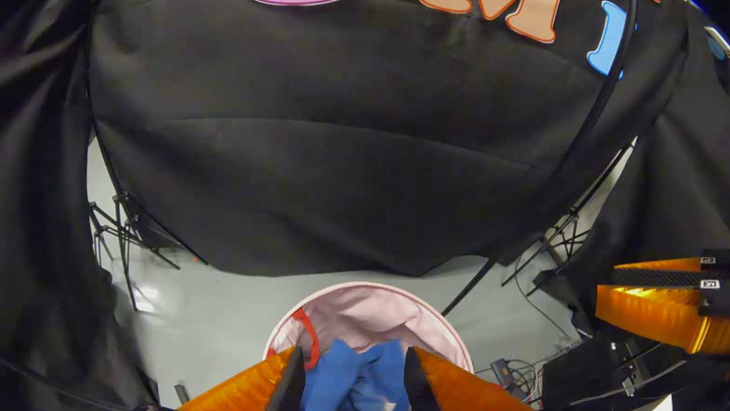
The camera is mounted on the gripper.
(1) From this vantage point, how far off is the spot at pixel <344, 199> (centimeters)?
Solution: It's about 76 cm away.
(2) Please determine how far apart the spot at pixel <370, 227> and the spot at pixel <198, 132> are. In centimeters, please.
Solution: They're about 55 cm apart.
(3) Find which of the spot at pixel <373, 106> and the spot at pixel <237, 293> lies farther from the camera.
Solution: The spot at pixel <237, 293> is the farther one.
